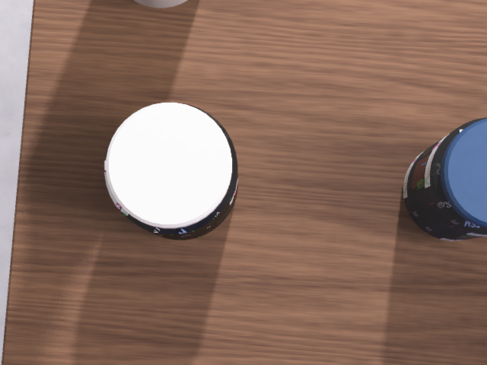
The distance from the camera to the jar @ (x=173, y=170) comes out to 0.623 m.
Given the surface at (x=337, y=195) and the surface at (x=467, y=212), the farther one from the lens is the surface at (x=337, y=195).
The camera sees the surface at (x=316, y=187) at a depth of 0.751 m.
The surface at (x=196, y=236) is at a depth of 0.718 m.
The camera sees the surface at (x=112, y=1) at a depth of 0.764 m.
